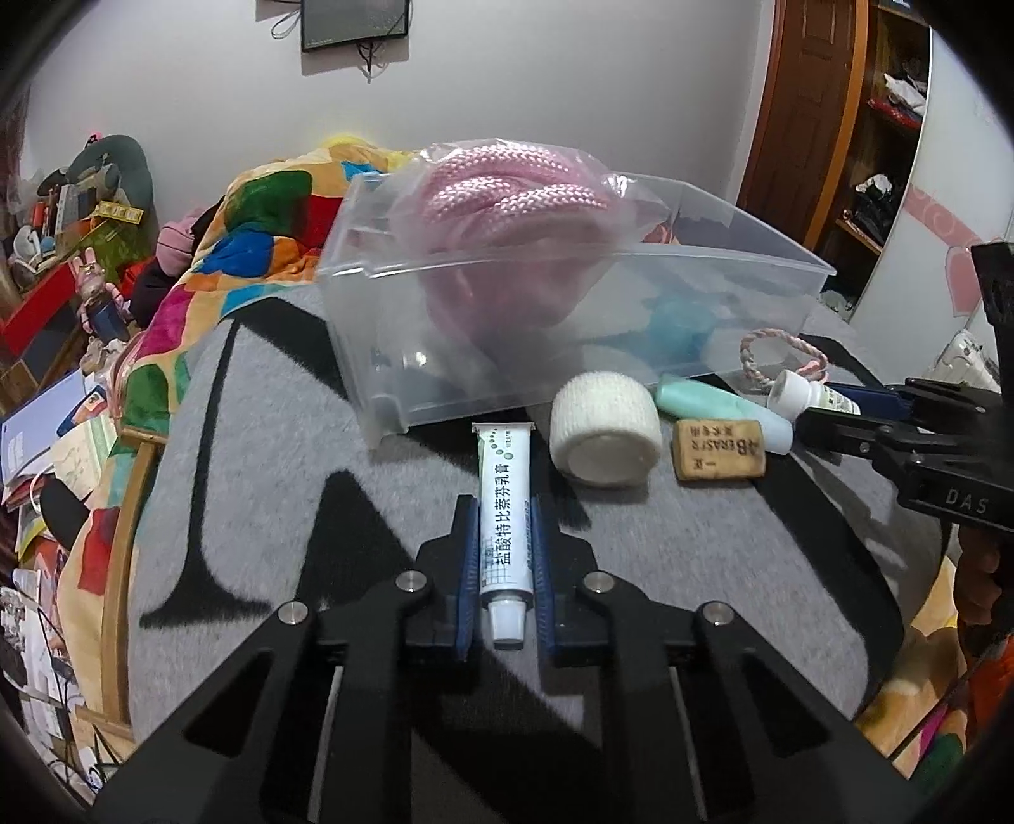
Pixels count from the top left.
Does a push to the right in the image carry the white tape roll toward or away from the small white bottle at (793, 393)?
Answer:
Toward
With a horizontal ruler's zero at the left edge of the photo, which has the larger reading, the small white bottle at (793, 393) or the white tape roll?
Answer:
The small white bottle
